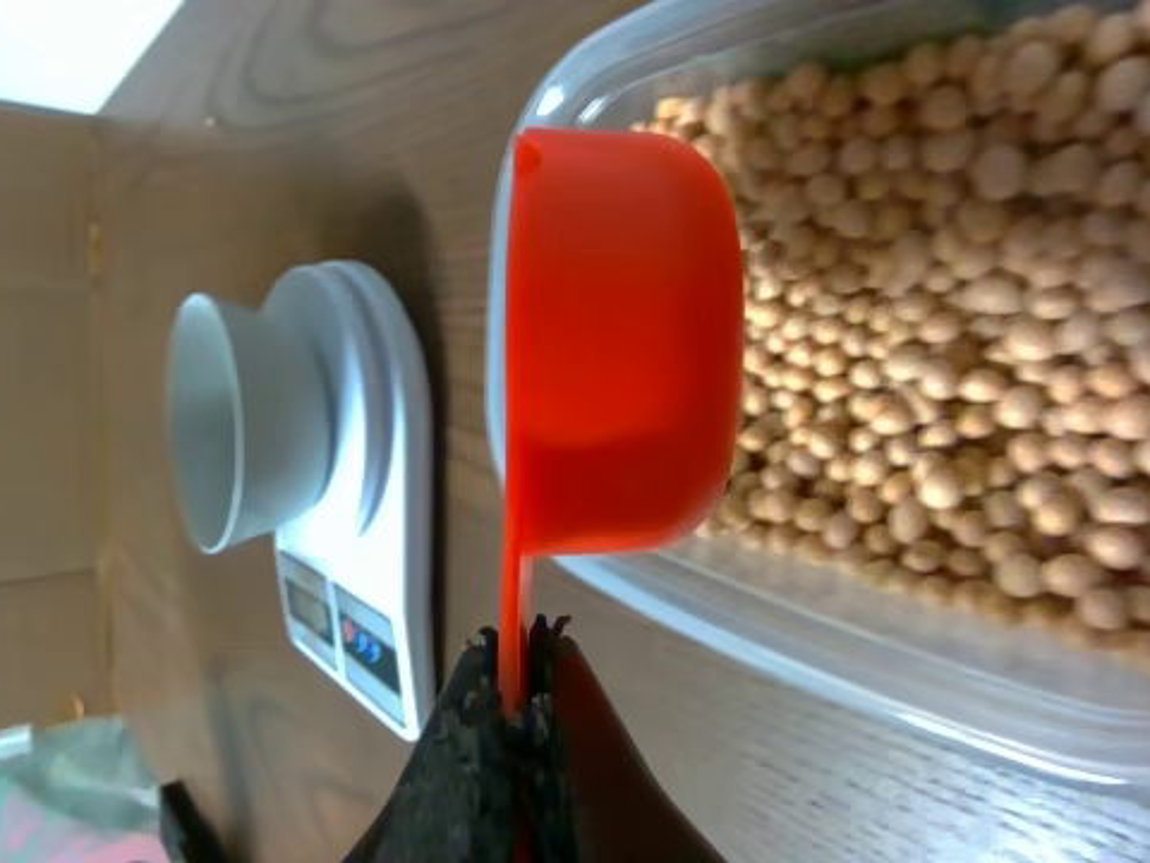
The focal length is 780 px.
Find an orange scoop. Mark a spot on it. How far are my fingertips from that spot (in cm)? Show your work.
Where the fingertips would meet: pixel (496, 712), depth ~ 9.5 cm
Orange scoop: pixel (626, 272), depth ~ 9.1 cm
Ahead = object depth - fingertip depth = 9.1 - 9.5 = -0.4 cm
Right of the fingertips ~ 1.5 cm
Down from the fingertips ~ -5.3 cm
Distance = sqrt(ahead**2 + right**2 + down**2) = sqrt((-0.4)**2 + 1.5**2 + (-5.3)**2) = 5.5 cm
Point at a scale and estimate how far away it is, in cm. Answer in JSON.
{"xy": [353, 542], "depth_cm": 36.8}
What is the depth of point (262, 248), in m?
0.518
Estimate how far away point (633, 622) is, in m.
0.261
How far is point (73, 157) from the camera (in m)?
0.997
